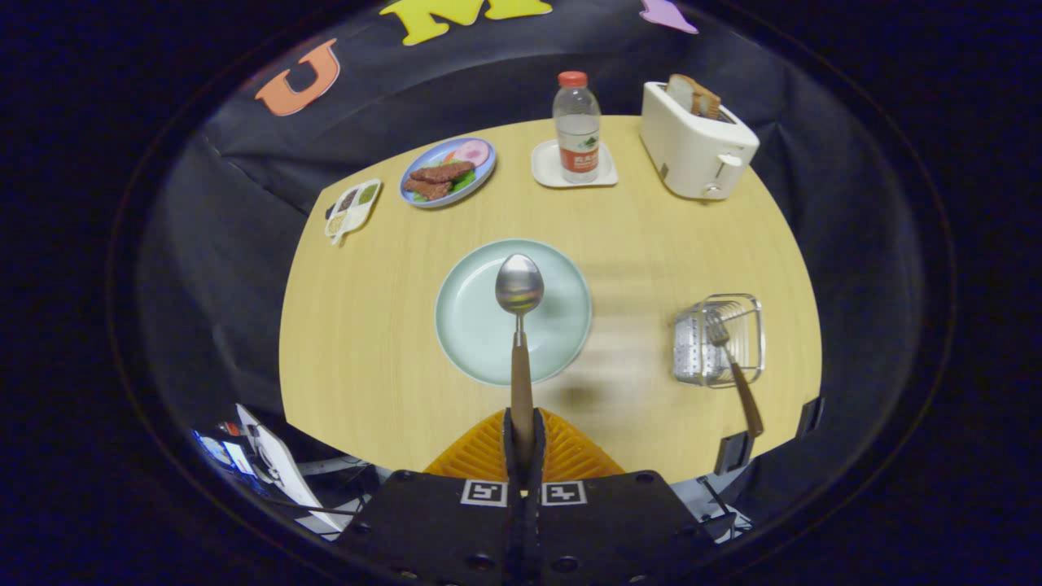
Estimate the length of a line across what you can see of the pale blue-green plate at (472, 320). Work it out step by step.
Actual size ≈ 20.4 cm
Opposite edges: (435, 312), (591, 312)
Size in pixels = 591 − 435 = 156 px
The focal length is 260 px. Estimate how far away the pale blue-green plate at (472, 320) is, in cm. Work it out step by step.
Depth = focal length × actual size / size in pixels = 260 × 20.4 / 156 = 34.0 cm
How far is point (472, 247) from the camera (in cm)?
38.2
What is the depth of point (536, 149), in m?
0.41
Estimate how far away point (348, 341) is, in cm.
37.4
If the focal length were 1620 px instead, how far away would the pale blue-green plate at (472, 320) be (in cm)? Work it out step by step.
Depth = focal length × actual size / size in pixels = 1620 × 20.4 / 156 = 211.8 cm
